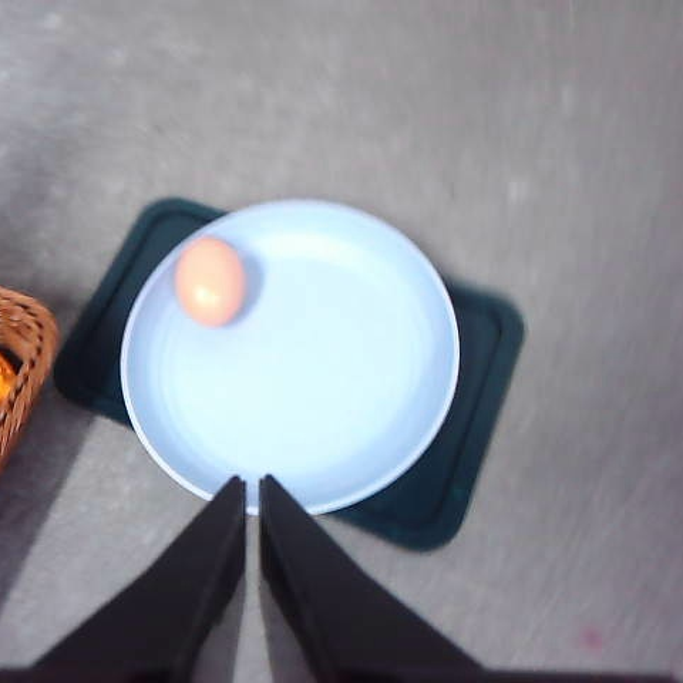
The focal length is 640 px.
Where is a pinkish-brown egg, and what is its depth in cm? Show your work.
Location: (211, 281)
Endpoints: (210, 238), (210, 326)
Span in pixels = 326 − 238 = 88 px
Real span ≈ 5.4 cm
Depth = focal length × real span / span in pixels = 640 × 5.4 / 88 = 39.3 cm
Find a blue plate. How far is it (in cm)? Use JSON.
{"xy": [330, 377], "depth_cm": 39.0}
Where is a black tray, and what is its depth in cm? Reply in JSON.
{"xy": [480, 413], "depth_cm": 36.9}
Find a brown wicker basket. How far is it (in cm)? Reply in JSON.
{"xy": [27, 323], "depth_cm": 37.4}
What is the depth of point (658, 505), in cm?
34.4
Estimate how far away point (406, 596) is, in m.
0.34
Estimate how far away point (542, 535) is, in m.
0.35
